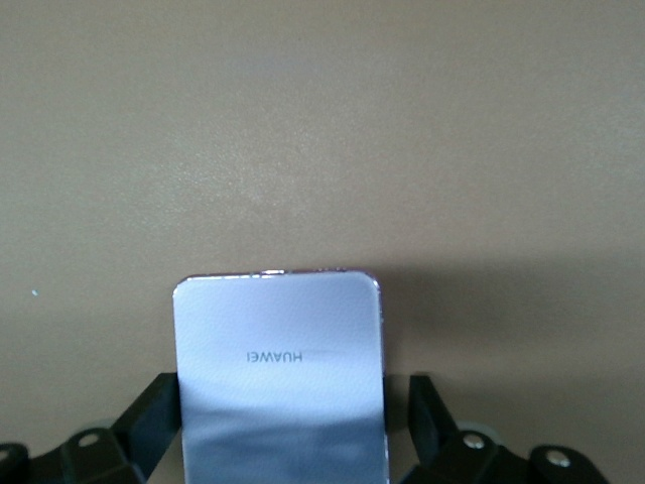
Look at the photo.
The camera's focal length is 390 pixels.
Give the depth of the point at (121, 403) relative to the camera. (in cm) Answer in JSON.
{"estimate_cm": 15.5}
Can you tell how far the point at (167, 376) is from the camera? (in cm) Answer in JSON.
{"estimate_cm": 14.2}
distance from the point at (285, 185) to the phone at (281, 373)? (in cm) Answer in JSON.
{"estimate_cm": 6.9}
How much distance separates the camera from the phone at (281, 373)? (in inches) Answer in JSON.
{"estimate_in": 5.2}
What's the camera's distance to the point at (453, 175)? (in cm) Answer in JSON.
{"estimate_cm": 14.5}
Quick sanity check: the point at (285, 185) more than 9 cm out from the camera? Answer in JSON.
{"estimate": true}
